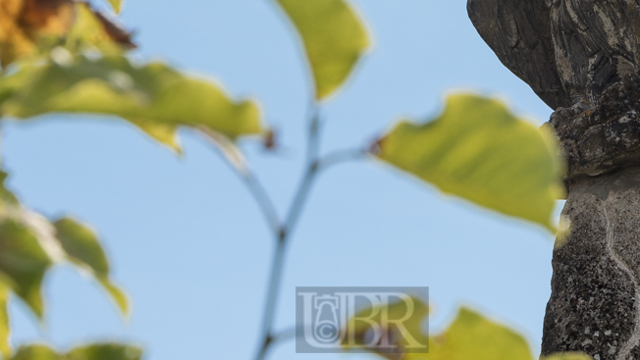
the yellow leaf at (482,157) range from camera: 43.8 centimetres
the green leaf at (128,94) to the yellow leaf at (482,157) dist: 11.8 centimetres
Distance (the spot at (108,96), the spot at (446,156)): 11.3 centimetres
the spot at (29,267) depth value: 42.5 centimetres
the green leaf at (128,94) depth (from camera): 41.1 centimetres
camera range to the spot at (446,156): 44.1 centimetres
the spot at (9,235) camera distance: 43.0 centimetres
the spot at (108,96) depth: 41.0 centimetres
